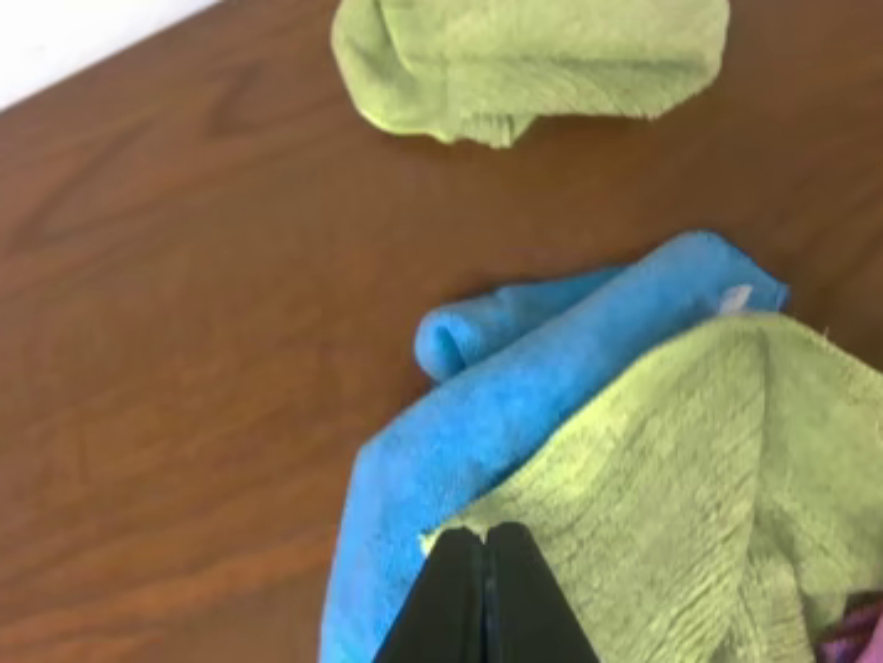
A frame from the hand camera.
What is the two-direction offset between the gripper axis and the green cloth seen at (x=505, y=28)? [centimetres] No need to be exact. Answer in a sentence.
To point right at the green cloth seen at (x=505, y=28), I need to shift 1 cm to the right and 3 cm up.
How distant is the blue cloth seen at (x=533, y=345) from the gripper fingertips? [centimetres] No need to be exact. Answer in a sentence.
The separation between the fingertips and the blue cloth seen at (x=533, y=345) measures 22 cm.
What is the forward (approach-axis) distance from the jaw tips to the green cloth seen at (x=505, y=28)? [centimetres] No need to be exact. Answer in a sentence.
The along-axis distance from the fingertips to the green cloth seen at (x=505, y=28) works out to 32 cm.
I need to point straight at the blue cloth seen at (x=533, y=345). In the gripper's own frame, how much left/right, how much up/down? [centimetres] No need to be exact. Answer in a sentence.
The gripper should go 2 cm to the right and 8 cm down.
